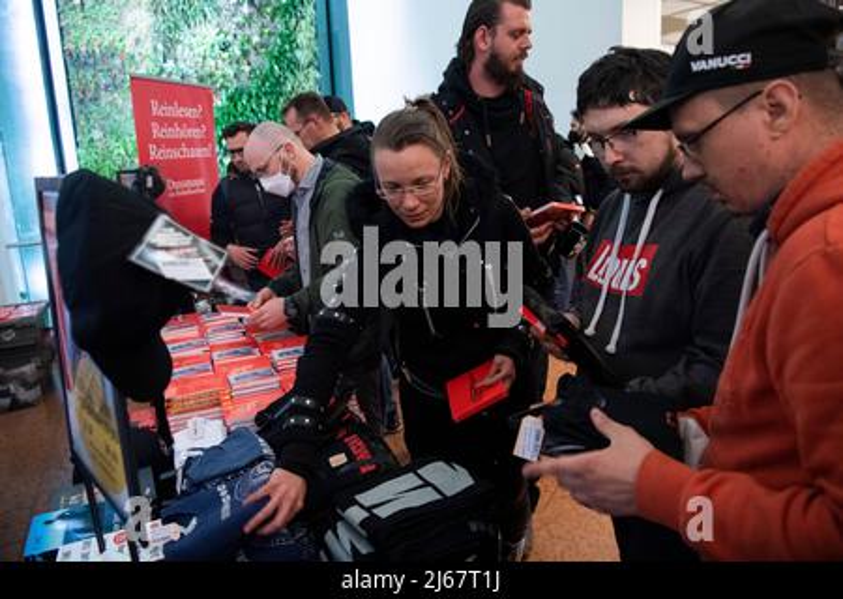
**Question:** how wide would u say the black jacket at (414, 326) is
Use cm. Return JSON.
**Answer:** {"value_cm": 50.2}

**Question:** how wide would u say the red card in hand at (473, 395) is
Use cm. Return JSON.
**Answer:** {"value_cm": 10.4}

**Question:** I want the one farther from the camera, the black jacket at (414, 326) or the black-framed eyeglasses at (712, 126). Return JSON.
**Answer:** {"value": "black jacket"}

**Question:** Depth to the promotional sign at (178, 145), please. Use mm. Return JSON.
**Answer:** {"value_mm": 3680}

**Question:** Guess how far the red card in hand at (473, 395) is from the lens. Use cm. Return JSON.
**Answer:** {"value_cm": 164.7}

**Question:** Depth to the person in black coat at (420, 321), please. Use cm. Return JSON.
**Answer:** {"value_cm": 169.2}

